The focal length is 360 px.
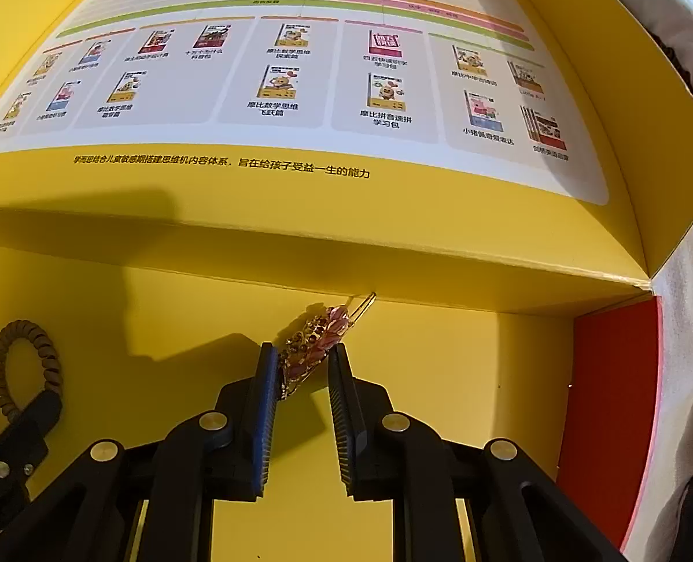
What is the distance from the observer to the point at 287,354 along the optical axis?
0.415 feet

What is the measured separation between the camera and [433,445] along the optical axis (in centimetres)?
7.4

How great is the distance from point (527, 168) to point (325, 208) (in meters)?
0.069

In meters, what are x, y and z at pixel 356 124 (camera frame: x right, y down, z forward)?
(0.004, -0.048, 0.103)

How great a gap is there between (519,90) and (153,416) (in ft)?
0.650

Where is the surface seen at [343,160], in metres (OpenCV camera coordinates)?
(0.000, -0.034, 0.098)

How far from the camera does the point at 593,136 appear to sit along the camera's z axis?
0.115m

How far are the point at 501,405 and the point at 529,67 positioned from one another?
0.146m

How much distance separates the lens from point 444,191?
0.321ft

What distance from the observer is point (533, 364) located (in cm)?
13.9

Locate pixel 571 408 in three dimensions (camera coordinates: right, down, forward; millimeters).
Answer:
(105, 58, 133)

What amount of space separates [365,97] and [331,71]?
0.018 metres

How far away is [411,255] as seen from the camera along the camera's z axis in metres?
0.096

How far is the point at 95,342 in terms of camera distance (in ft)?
0.418

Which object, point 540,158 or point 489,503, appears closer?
point 489,503

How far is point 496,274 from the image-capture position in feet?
0.335

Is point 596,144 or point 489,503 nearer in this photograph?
point 489,503

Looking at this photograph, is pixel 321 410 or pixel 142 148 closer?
pixel 142 148

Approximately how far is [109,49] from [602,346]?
25.5cm

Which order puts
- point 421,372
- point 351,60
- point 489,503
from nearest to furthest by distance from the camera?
1. point 489,503
2. point 351,60
3. point 421,372

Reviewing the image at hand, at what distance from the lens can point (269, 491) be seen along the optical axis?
0.119 m

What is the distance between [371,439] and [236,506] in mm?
80

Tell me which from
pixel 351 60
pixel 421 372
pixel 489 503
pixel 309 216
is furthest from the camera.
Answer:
pixel 421 372
